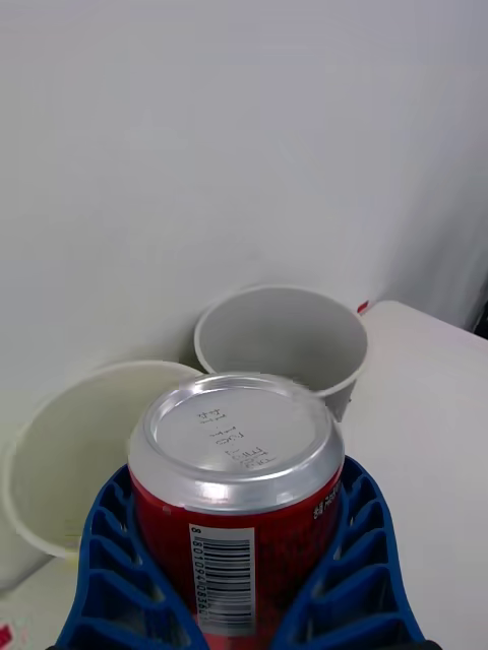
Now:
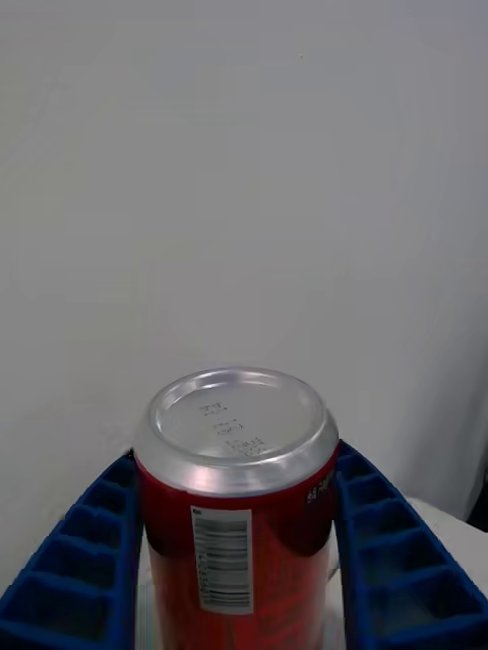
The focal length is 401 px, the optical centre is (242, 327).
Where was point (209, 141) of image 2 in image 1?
[277, 55]
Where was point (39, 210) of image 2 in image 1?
[211, 98]
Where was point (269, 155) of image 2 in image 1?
[306, 57]
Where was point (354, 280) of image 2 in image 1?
[355, 134]
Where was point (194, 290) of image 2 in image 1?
[266, 136]
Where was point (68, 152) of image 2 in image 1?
[222, 70]
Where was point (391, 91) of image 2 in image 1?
out of view
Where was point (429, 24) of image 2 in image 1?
out of view
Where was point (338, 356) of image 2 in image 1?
[342, 184]
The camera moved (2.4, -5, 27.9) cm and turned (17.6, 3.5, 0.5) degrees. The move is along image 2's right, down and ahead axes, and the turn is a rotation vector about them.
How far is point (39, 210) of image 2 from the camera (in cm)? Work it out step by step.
Match in image 1: (211, 98)
Lens distortion: small
Without the rotation = (211, 98) rotated by (-17.6, -3.5, -0.5) degrees = (190, 240)
Parallax in x = 190 - 39 = 151 px
Pixels from centre = 190 - 242 = -52 px
Depth = (focal length * move right - pixels from centre * move ahead) / parallax = (401 * 2.4 - (-52) * 27.9) / 151 = (962.4 - (-1450.8)) / 151 = 2413.2 / 151 = 16.0 cm
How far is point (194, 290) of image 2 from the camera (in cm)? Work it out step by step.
Match in image 1: (266, 136)
Lens distortion: small
Without the rotation = (266, 136) rotated by (-17.6, -3.5, -0.5) degrees = (239, 272)
Parallax in x = 239 - 194 = 45 px
Pixels from centre = 239 - 242 = -3 px
Depth = (focal length * move right - pixels from centre * move ahead) / parallax = (401 * 2.4 - (-3) * 27.9) / 45 = (962.4 - (-83.7)) / 45 = 1046.1 / 45 = 23.2 cm
